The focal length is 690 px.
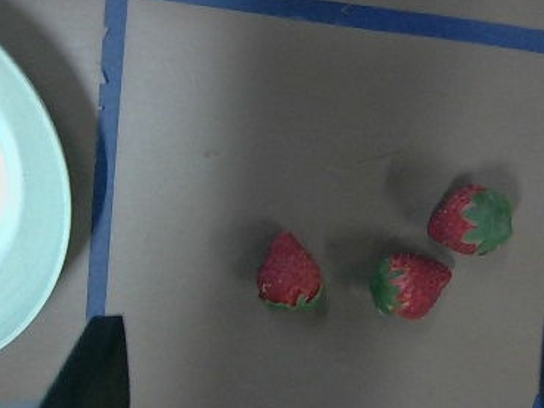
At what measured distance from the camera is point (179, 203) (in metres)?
0.33

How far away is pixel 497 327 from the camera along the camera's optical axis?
350 millimetres

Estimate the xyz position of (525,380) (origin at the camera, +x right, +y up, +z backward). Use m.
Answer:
(0.131, -0.091, -0.361)

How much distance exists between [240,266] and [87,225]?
0.08 metres

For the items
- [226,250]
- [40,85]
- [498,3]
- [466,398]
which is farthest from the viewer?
[466,398]

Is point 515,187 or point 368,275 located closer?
point 515,187

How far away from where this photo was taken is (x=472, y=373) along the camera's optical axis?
36.1 centimetres

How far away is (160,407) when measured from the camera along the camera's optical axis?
0.38m

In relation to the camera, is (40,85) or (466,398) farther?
(466,398)

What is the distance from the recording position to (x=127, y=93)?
1.029 ft

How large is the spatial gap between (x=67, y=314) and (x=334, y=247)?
0.464ft

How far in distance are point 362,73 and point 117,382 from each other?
203 millimetres

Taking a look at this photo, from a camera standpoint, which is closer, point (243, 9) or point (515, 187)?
point (243, 9)

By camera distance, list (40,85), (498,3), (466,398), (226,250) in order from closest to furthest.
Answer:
(498,3), (40,85), (226,250), (466,398)

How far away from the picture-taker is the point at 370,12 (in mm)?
294

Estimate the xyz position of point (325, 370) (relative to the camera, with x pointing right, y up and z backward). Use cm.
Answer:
(2.8, -8.6, -36.5)

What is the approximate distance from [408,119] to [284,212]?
0.07 metres

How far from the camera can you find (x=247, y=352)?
363 mm

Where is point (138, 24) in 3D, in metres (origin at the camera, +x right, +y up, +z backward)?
(-0.059, 0.079, -0.302)

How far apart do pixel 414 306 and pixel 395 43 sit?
0.389 feet

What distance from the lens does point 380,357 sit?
36.0 centimetres

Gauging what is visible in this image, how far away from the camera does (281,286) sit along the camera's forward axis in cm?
31.6

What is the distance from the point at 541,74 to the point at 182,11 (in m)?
0.16
